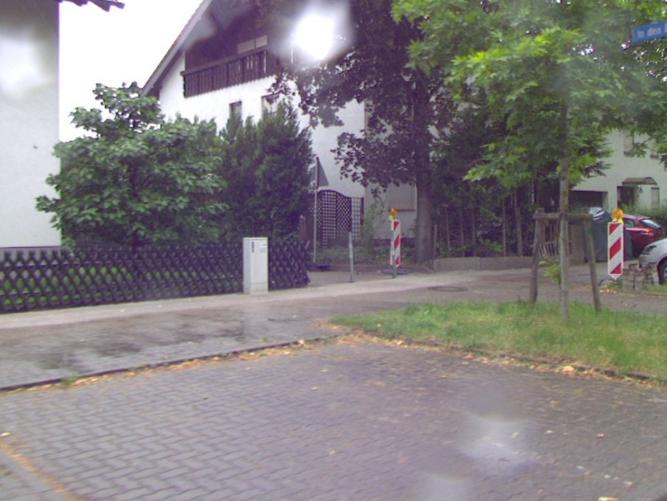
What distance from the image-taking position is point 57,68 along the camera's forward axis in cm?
1582

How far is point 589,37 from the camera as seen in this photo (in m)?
7.73

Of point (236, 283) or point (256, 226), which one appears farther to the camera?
point (256, 226)

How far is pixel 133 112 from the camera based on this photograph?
43.4 ft

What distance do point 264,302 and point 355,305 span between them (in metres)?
1.45

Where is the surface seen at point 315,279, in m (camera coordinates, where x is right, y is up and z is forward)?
(-0.40, -0.59, 15.84)

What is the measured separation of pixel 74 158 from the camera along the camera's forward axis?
13.5 metres

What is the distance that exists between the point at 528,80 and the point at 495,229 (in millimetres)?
14180

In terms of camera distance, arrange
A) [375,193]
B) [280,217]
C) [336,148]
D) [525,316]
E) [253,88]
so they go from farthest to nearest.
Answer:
[253,88]
[375,193]
[280,217]
[336,148]
[525,316]

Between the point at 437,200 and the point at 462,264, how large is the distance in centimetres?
234

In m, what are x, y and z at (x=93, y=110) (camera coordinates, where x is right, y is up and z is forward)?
(-4.22, 2.37, 12.46)

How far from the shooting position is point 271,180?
21.2 metres

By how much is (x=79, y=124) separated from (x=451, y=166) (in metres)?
8.38

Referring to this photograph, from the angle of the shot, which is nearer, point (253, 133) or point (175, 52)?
point (253, 133)

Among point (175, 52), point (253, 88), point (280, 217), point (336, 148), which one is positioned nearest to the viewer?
point (336, 148)

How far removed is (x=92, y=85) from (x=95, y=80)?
30cm

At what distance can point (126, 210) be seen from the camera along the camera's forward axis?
40.7ft

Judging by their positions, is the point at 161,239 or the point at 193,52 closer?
the point at 161,239

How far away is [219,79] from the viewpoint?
3066 centimetres

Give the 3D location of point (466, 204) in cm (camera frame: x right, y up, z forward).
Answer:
(339, 114, 1915)

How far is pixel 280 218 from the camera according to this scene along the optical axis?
21.2m

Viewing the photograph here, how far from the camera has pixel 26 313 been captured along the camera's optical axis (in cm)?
1010

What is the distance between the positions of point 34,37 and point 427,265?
405 inches
